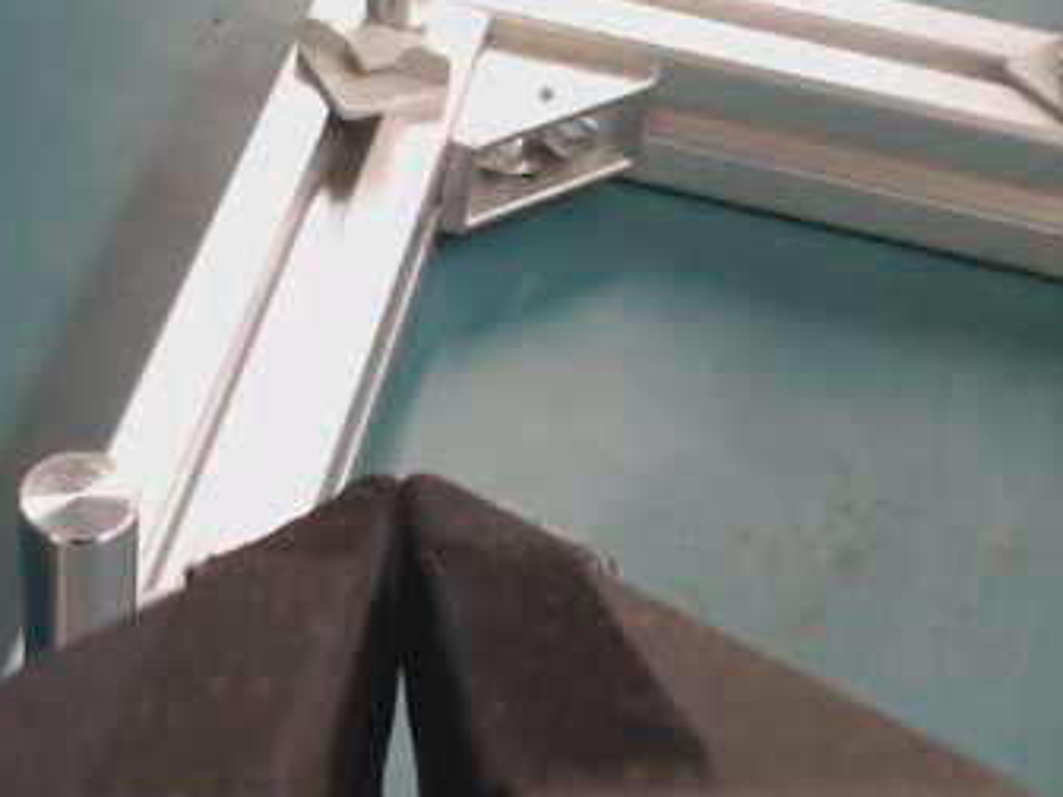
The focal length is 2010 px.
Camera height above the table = 22.3 cm.
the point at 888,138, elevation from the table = 2.0 cm.
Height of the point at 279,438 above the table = 2.4 cm.
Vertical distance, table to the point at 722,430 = 0.0 cm.
